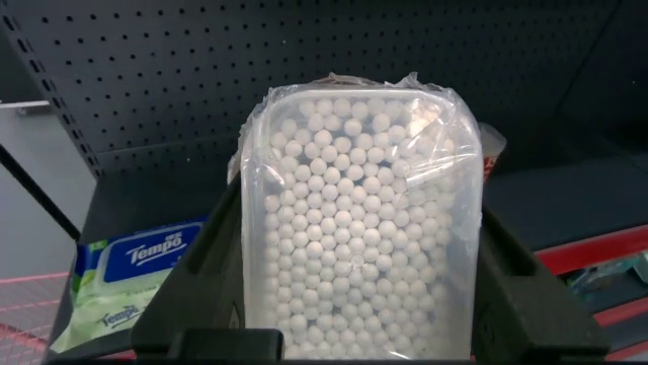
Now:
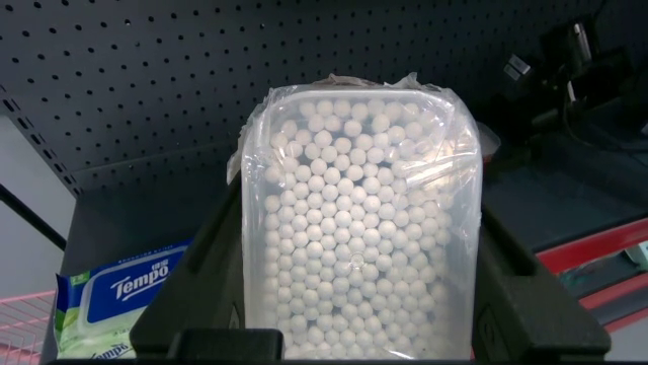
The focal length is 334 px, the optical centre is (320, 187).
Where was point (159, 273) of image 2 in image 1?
[172, 243]
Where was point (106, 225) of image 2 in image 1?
[124, 204]
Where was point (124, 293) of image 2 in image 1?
[138, 259]
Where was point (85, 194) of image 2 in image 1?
[106, 176]
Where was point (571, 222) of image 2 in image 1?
[573, 224]
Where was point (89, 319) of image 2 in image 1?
[105, 279]
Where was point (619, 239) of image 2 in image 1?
[621, 245]
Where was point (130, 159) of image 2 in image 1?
[149, 145]
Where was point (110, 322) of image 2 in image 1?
[124, 284]
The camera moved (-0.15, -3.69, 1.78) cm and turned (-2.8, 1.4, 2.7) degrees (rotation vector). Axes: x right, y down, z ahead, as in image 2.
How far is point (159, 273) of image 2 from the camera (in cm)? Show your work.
In image 1: (172, 243)
Lens distortion: small
Without the rotation = (172, 243) rotated by (2.8, -1.4, -2.7) degrees = (166, 234)
Parallax in y = 234 - 273 = -39 px
Pixels from centre = 234 - 187 = 47 px
Depth = (focal length * move down - pixels from centre * move ahead) / parallax = (334 * (-3.69) - 47 * 1.78) / (-39) = (-1232.46 - 83.66) / (-39) = -1316.12 / (-39) = 33.7 cm
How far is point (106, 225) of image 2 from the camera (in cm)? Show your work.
In image 1: (124, 204)
Lens distortion: small
Without the rotation = (124, 204) rotated by (2.8, -1.4, -2.7) degrees = (114, 197)
Parallax in y = 197 - 225 = -28 px
Pixels from centre = 197 - 187 = 10 px
Depth = (focal length * move down - pixels from centre * move ahead) / parallax = (334 * (-3.69) - 10 * 1.78) / (-28) = (-1232.46 - 17.8) / (-28) = -1250.26 / (-28) = 44.7 cm
